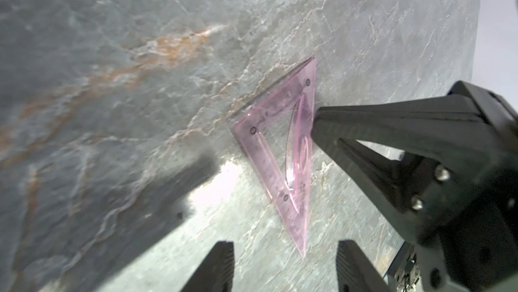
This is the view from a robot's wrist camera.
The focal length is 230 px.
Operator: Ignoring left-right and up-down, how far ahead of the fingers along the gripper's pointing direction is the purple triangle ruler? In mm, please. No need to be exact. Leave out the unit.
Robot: 66
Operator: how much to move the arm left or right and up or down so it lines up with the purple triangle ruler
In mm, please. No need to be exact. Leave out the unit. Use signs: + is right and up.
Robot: [6, 38]
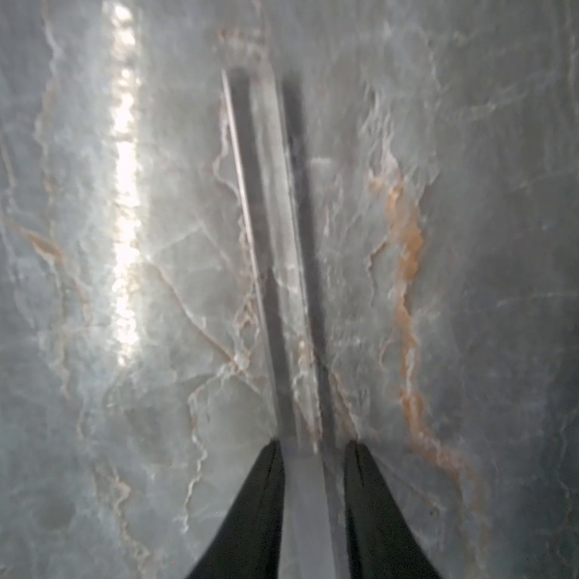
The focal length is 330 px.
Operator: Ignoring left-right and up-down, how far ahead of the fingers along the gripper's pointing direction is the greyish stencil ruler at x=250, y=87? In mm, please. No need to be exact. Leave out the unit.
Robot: 20
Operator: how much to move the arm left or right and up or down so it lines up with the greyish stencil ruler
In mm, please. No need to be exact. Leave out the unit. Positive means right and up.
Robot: [-14, 92]
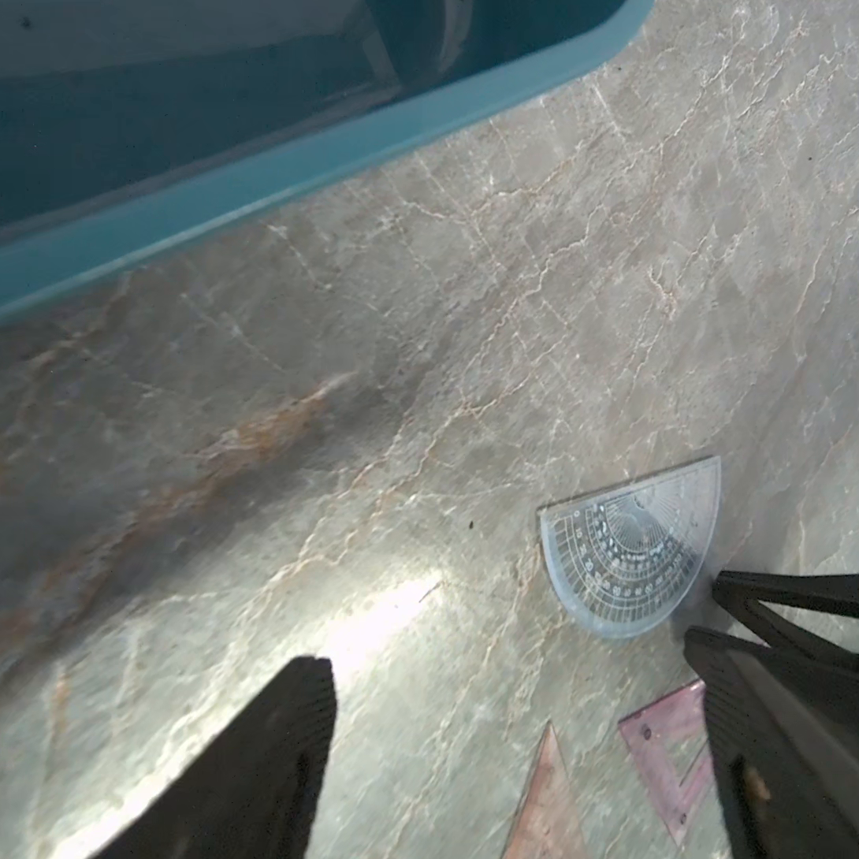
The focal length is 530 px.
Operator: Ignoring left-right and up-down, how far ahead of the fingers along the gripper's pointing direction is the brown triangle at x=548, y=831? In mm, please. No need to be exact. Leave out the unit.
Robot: 35
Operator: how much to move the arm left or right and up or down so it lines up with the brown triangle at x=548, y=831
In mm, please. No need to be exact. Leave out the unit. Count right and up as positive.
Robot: [14, -123]
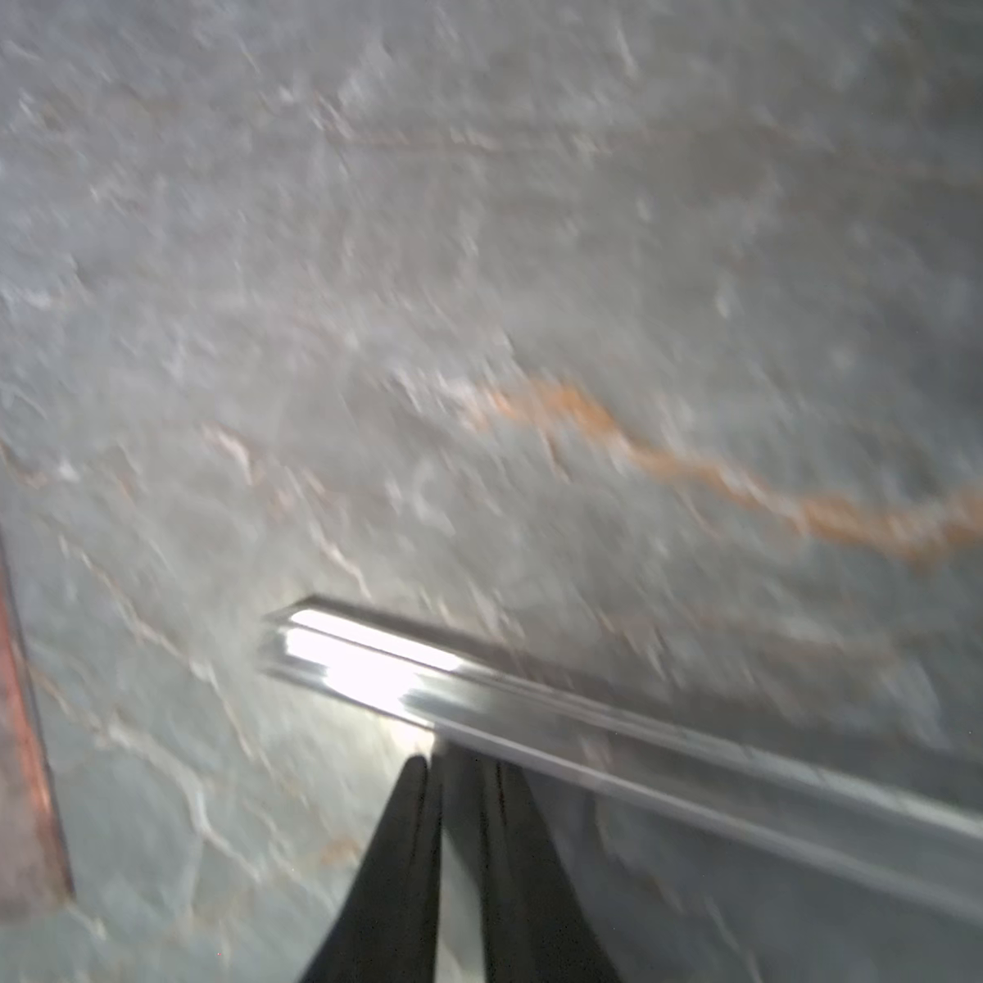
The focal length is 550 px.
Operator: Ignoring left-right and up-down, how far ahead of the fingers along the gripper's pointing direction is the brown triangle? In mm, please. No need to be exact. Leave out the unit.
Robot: 10
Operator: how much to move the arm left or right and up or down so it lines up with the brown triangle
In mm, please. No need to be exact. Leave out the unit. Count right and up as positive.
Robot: [-101, -41]
